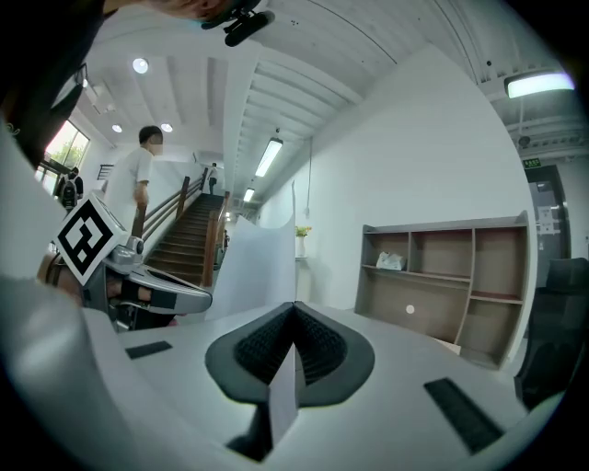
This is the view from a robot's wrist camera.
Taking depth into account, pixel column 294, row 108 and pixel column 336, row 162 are 1.0 m apart.
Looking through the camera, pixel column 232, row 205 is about 4.6 m away.
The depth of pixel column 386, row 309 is 0.7 m.
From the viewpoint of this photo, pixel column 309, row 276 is 1.6 m away.
